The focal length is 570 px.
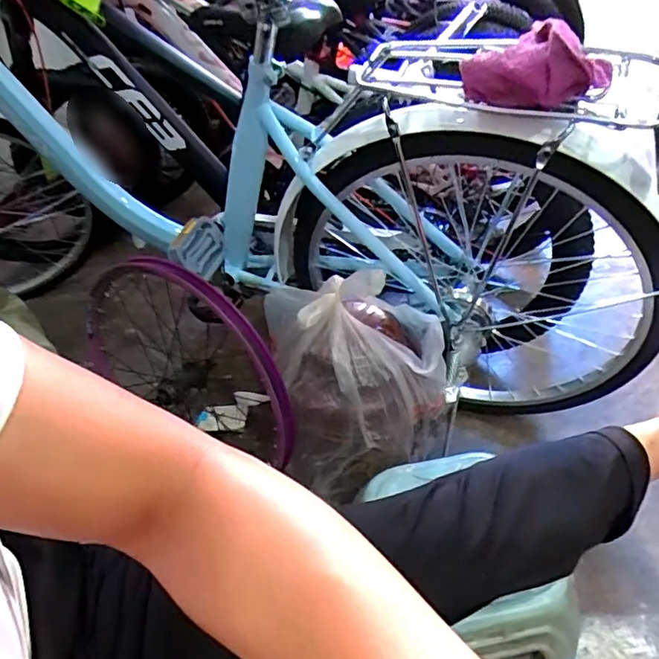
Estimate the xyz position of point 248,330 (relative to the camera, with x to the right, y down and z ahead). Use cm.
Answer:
(-10.8, 0.1, 75.2)

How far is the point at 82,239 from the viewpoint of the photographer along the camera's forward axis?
132.3 centimetres

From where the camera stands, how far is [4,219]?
4.017 ft

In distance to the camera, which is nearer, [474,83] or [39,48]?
[474,83]

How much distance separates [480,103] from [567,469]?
0.42 metres

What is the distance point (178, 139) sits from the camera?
1.06 meters

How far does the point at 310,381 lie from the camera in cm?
78.5

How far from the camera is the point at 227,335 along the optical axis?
119.0cm

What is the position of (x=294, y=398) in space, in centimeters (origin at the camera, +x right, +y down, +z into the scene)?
(-5.0, 9.7, 79.9)

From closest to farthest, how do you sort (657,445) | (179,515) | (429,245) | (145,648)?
(179,515)
(145,648)
(657,445)
(429,245)

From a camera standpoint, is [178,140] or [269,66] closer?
[269,66]

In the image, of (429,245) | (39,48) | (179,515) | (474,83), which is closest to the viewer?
(179,515)

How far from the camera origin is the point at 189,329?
1.25 meters

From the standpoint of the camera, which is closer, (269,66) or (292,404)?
(269,66)

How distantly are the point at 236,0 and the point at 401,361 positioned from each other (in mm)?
478

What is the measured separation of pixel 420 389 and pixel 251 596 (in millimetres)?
562

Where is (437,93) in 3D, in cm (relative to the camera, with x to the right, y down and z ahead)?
(12.0, -26.1, 62.7)

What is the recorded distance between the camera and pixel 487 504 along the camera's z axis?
606mm

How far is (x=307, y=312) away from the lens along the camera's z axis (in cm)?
71.7

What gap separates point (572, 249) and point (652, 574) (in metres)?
0.50

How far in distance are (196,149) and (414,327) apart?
0.54 m

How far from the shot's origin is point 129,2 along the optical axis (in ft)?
3.88

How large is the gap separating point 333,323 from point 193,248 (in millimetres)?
239
